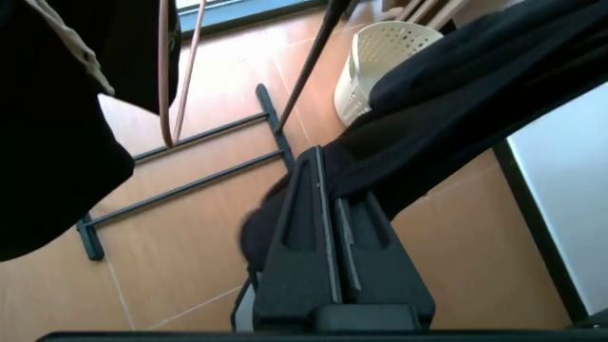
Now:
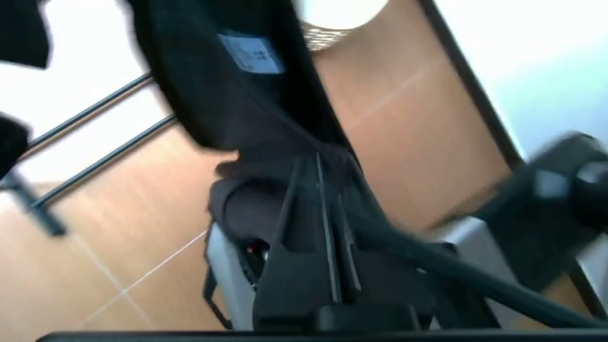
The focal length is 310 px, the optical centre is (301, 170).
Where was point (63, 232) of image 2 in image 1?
[101, 257]
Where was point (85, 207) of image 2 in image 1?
[129, 238]
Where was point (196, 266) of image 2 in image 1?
[214, 325]
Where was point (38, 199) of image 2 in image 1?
[91, 220]
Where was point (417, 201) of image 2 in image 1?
[453, 309]
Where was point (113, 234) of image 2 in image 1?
[145, 271]
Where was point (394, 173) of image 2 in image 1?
[433, 272]
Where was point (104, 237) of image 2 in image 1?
[136, 271]
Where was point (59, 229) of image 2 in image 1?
[98, 254]
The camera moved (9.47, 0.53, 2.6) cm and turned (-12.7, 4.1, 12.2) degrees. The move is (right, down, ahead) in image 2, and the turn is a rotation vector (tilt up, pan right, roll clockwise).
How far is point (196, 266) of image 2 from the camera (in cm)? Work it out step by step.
In image 1: (214, 325)
Lens distortion: small
With the camera's turn undone = (214, 325) rotated by (12.7, -4.1, -12.2) degrees = (224, 265)
Disparity in x = 224 - 196 = 28 px
Pixels from centre = 224 - 301 = -77 px
Depth = (focal length · move right - pixels from centre · move ahead) / disparity = (310 · 9.47 - (-77) · 2.6) / 28 = (2935.7 - (-200.2)) / 28 = 3135.9 / 28 = 112.0 cm
